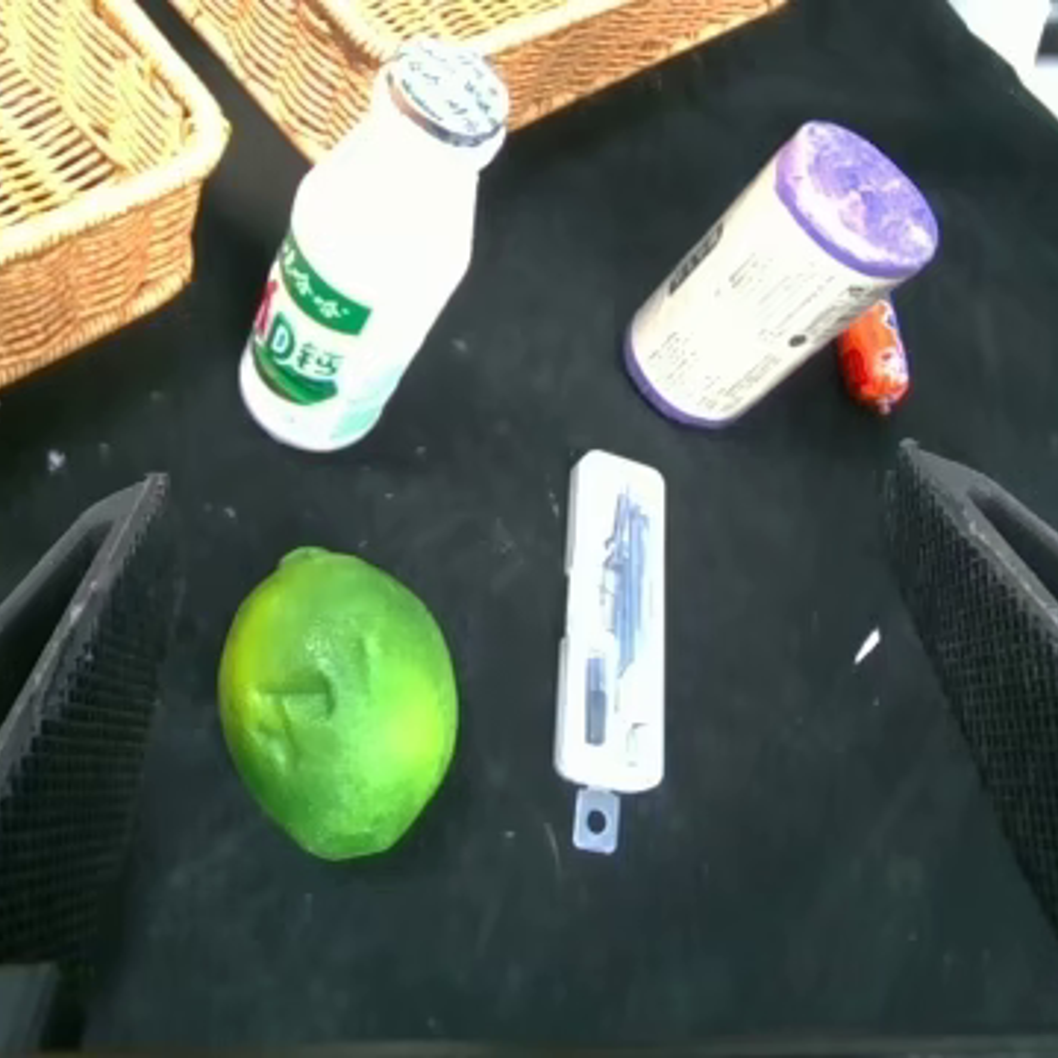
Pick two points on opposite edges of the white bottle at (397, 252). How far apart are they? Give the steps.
True size ≈ 4.9 cm
Opposite edges: (291, 215), (463, 275)
Size in the image = sqrt((463 - 291)^2 + (275 - 215)^2) = 182 px
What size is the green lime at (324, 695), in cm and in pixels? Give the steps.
True size ≈ 7.1 cm
Opposite edges: (230, 625), (441, 783)
Size in the image = sqrt((441 - 230)^2 + (783 - 625)^2) = 264 px
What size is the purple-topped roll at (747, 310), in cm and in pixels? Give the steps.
True size ≈ 12.3 cm
Opposite edges: (654, 404), (893, 165)
Size in the image = sqrt((893 - 654)^2 + (404 - 165)^2) = 338 px
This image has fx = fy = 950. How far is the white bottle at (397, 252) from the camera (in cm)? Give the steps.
Distance from the camera = focal length * true size / size in the image = 950 * 4.9 / 182 = 25.6 cm
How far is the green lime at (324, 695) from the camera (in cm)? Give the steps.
Distance from the camera = focal length * true size / size in the image = 950 * 7.1 / 264 = 25.5 cm
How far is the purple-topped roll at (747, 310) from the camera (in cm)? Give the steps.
Distance from the camera = focal length * true size / size in the image = 950 * 12.3 / 338 = 34.6 cm
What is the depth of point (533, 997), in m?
0.28
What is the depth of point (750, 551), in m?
0.39
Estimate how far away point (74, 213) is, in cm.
26.3
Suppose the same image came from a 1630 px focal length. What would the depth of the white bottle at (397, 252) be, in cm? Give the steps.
Distance from the camera = focal length * true size / size in the image = 1630 * 4.9 / 182 = 43.9 cm
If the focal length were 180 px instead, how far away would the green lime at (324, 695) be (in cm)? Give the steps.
Distance from the camera = focal length * true size / size in the image = 180 * 7.1 / 264 = 4.8 cm
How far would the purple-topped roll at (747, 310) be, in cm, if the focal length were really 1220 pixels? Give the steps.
Distance from the camera = focal length * true size / size in the image = 1220 * 12.3 / 338 = 44.4 cm
